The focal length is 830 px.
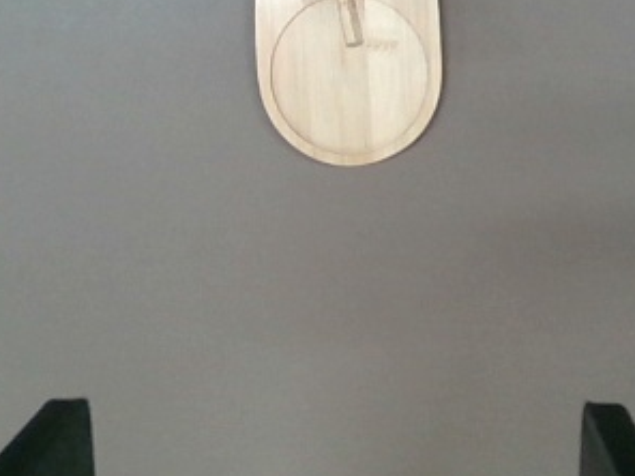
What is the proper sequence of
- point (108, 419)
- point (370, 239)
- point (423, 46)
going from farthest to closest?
1. point (108, 419)
2. point (370, 239)
3. point (423, 46)

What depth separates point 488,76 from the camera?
60.3 centimetres

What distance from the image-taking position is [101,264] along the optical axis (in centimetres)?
67.0

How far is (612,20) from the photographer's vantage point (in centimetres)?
58.4

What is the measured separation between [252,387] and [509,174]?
0.26 m

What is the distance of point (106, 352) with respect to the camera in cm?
68.8

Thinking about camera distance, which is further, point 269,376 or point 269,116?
point 269,376

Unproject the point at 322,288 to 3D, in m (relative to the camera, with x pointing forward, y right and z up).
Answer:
(0.658, 0.005, -0.038)

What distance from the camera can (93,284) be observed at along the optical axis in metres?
0.68

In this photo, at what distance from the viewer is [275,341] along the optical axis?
0.67 metres

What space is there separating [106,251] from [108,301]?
0.04 meters

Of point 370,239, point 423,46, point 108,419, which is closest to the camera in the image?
point 423,46

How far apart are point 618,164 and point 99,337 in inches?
16.78

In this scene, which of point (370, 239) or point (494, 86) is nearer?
point (494, 86)

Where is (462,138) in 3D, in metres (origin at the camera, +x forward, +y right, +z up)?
(0.617, 0.109, 0.075)

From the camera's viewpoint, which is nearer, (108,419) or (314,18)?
(314,18)

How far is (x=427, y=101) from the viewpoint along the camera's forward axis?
605mm

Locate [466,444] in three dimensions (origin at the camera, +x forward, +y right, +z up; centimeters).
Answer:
(67.9, 12.0, -16.4)

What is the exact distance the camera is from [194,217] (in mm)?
653

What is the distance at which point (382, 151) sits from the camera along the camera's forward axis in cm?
61.7

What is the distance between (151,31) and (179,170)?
107 millimetres

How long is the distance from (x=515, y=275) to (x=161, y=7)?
337 mm

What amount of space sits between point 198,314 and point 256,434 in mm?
109
